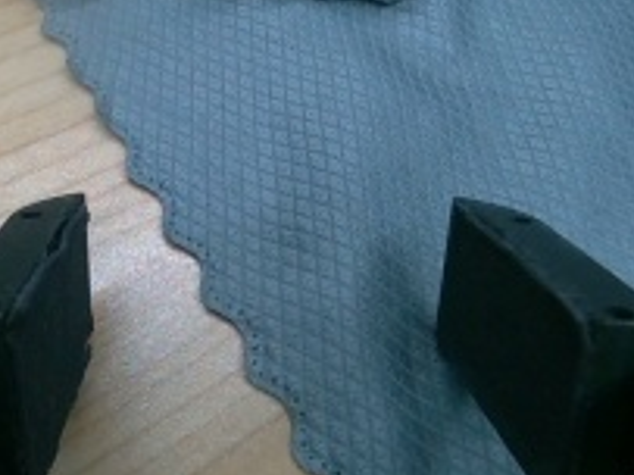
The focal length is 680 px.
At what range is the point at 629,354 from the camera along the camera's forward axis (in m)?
0.071

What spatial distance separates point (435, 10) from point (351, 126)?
0.126 ft

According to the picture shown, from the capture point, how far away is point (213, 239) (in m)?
0.115

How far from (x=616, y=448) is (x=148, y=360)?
63mm

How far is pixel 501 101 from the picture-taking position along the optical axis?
0.140 m

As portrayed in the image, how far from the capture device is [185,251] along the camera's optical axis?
0.113 meters

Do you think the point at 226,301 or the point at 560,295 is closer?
the point at 560,295

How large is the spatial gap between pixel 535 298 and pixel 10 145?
0.092 meters

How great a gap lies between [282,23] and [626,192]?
0.073 meters

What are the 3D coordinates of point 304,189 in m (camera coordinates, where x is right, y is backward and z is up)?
(-0.003, -0.123, 0.009)

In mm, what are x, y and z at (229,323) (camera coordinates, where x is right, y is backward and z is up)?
(-14, -108, -14)

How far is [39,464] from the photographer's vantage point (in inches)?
2.72

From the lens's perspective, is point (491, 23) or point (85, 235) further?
point (491, 23)

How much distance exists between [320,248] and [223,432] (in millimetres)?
35

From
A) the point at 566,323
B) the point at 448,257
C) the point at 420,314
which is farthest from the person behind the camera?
the point at 420,314

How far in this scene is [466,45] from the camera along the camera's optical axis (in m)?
0.146

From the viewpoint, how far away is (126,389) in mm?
101

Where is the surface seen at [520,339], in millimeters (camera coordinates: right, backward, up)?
(22, -81, -11)

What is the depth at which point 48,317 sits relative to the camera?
0.238ft

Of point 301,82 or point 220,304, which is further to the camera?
point 301,82

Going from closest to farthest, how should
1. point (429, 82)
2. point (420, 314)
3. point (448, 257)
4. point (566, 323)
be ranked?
point (566, 323)
point (448, 257)
point (420, 314)
point (429, 82)

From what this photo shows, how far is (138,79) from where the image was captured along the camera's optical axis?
0.424 ft

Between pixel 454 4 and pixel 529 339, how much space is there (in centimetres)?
9.5
